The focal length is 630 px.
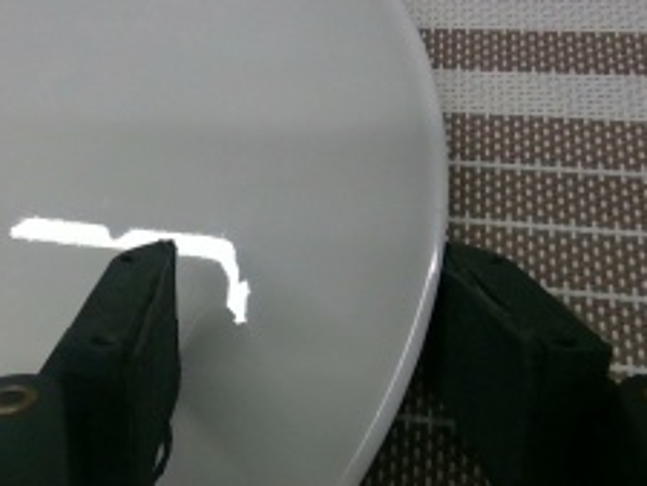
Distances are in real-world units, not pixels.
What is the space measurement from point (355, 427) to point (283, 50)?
0.229ft

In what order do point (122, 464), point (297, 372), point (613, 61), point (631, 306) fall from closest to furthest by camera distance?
point (122, 464)
point (297, 372)
point (631, 306)
point (613, 61)

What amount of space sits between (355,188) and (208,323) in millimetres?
31

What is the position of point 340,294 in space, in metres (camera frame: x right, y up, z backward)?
(0.002, -0.008, -0.093)

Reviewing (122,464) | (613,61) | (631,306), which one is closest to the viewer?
(122,464)

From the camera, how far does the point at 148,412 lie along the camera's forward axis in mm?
74

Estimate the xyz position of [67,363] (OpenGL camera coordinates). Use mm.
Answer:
(-28, -13, -67)

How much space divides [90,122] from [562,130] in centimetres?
9.6

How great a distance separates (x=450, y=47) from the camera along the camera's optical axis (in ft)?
0.468

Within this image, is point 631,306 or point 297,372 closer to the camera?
point 297,372

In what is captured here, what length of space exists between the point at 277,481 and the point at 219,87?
2.90 inches

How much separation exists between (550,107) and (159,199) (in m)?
0.082

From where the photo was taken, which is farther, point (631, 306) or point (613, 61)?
point (613, 61)

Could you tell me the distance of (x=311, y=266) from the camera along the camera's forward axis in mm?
97

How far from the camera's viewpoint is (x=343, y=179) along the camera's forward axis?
3.93 inches

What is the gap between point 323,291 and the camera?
94 mm

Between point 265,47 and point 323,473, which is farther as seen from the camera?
point 265,47

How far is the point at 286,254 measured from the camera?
99 mm

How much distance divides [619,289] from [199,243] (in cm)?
7.5

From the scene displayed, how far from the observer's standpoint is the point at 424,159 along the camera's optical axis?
9.5 centimetres

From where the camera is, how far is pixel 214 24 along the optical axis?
128 mm

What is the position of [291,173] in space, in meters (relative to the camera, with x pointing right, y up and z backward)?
(-0.006, 0.011, -0.104)

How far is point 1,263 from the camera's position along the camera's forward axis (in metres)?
0.111
